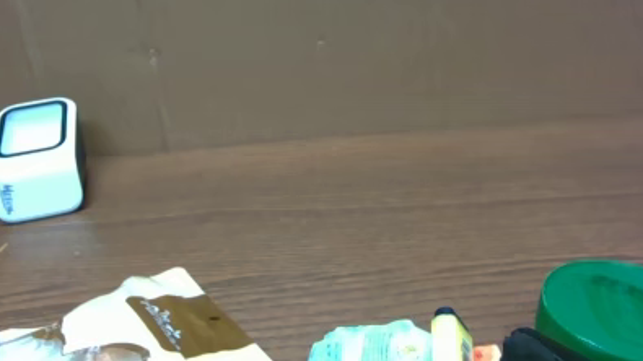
pixel (575, 150) distance from lens:
570mm
camera proximity pixel (352, 145) vs pixel (17, 337):
pixel (17, 337)
Distance (pixel (17, 337), pixel (284, 7)):
416mm
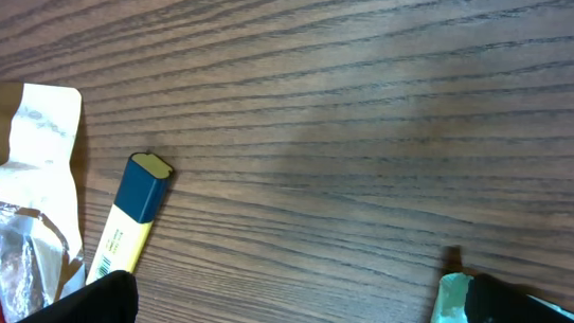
pixel (127, 148) distance from lens:
206mm
camera proximity pixel (470, 132) vs pixel (299, 248):
pixel (470, 132)
Distance (pixel (392, 225), pixel (189, 6)):
142mm
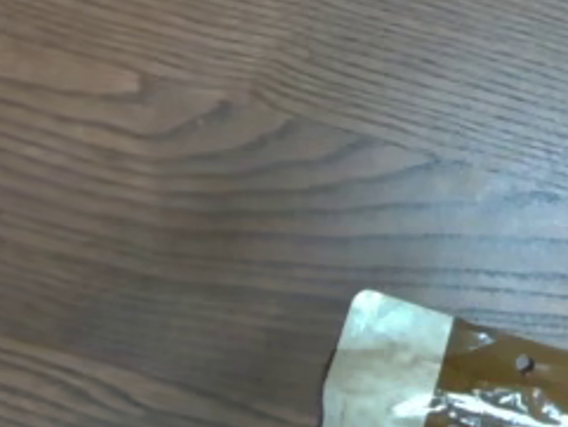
pixel (102, 329) distance from lens:
342mm
Distance (pixel (102, 329), pixel (269, 97)):
123mm
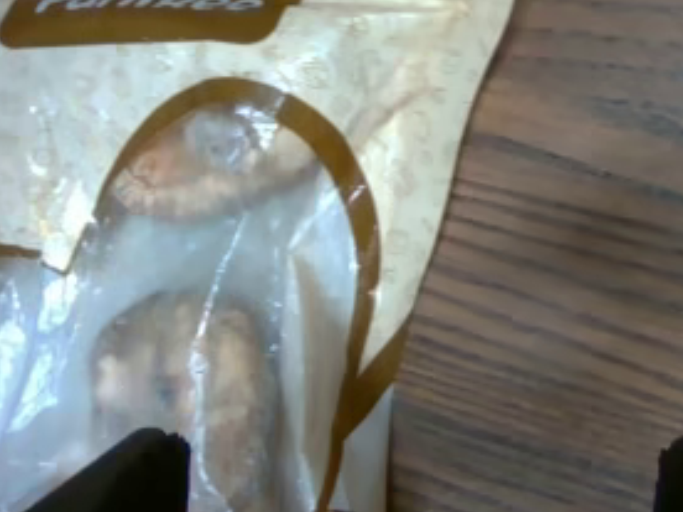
pixel (627, 436) distance from lens:
162mm
Distance (pixel (659, 315), pixel (664, 293)):
5mm
